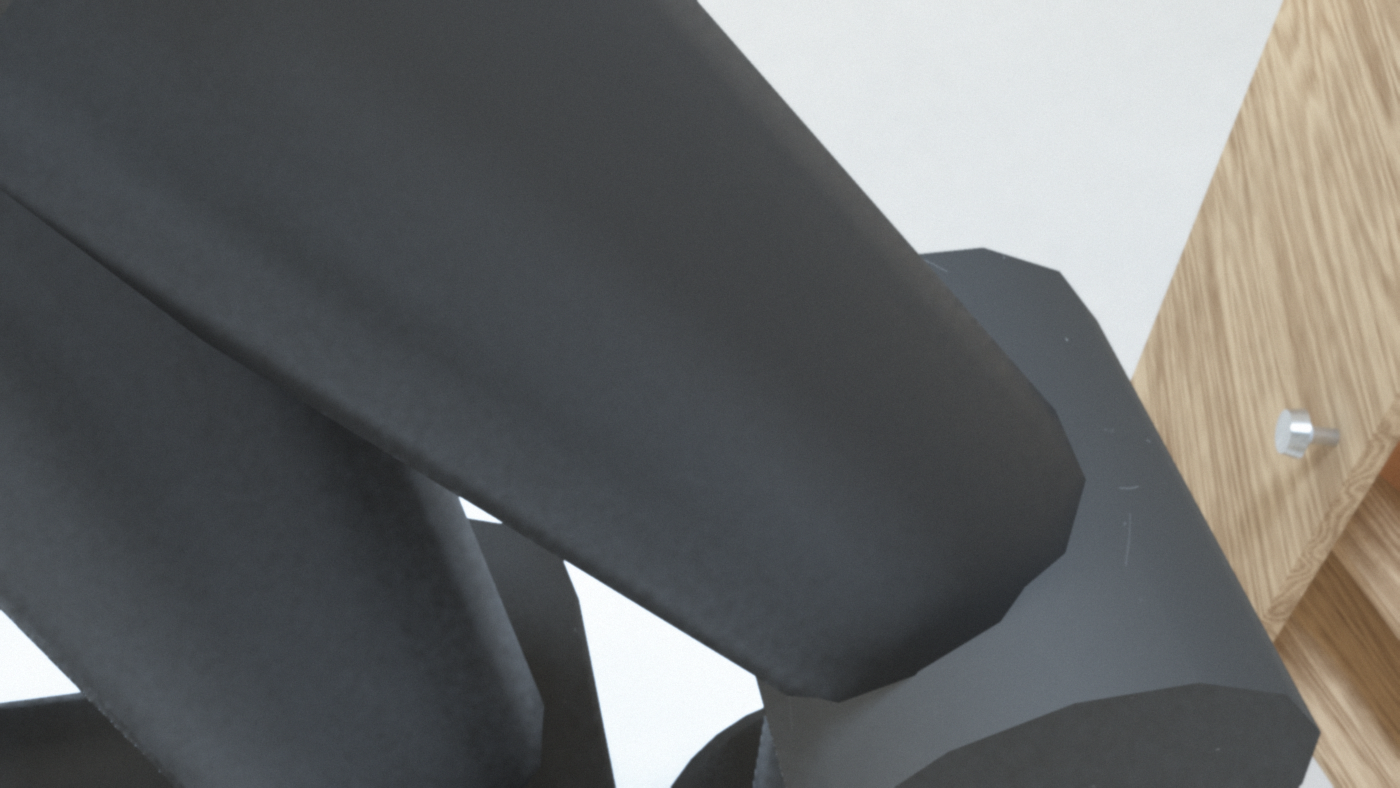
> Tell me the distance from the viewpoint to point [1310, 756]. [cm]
19.1
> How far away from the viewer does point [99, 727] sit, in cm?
23.0
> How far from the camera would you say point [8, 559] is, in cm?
14.0
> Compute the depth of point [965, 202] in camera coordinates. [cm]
155.1
